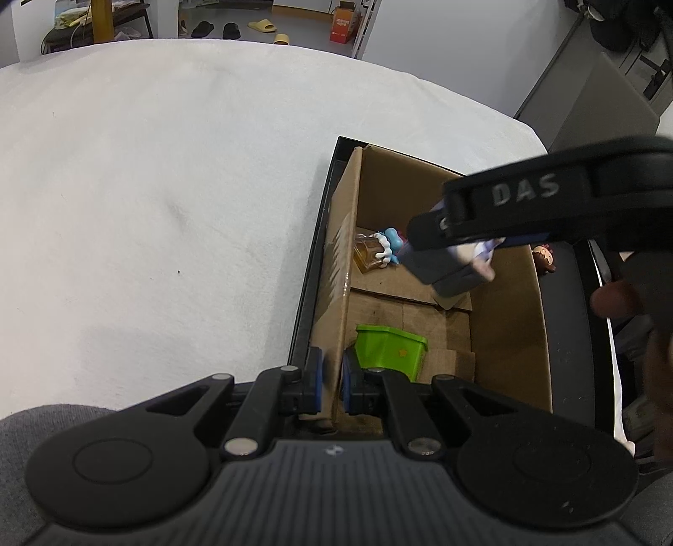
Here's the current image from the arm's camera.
Which is nearer to us in this shot, the spot at pixel (x=259, y=113) or the spot at pixel (x=103, y=234)? Answer in JSON. Answer: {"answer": "spot at pixel (x=103, y=234)"}
I want the one farther from the camera, the spot at pixel (x=120, y=301) or the spot at pixel (x=565, y=95). Answer in JSON. Answer: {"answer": "spot at pixel (x=565, y=95)"}
How far is the spot at pixel (x=239, y=119) from where the picture was taken? Measure in cm. Roughly is fine. Answer in JSON. Answer: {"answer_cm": 36}
the spot at pixel (x=101, y=290) further than 10 cm from cam
Answer in JSON. Answer: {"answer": true}
Tell me the distance from the camera to the spot at pixel (x=188, y=266). Measure in cm. Roughly is fine. Answer in JSON. Answer: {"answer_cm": 25}
